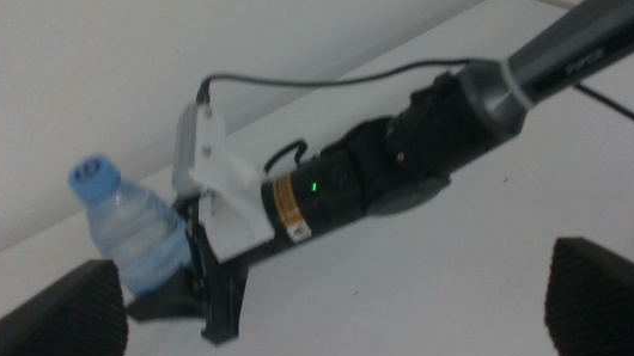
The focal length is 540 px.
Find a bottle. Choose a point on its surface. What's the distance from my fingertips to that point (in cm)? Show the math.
Where the fingertips would meet: pixel (334, 288), depth: about 11.9 cm
Bottle: pixel (134, 228), depth: about 37.3 cm
Forward = object depth - fingertip depth = 37.3 - 11.9 = 25.4 cm
Right of the fingertips: about -13.0 cm
Down from the fingertips: about 2.0 cm
Distance = sqrt(forward^2 + right^2 + down^2) = sqrt(25.4^2 + (-13.0)^2 + 2.0^2) = 28.6 cm
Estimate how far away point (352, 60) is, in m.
0.869
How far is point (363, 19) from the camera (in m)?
0.838
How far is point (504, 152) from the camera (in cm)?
63.8
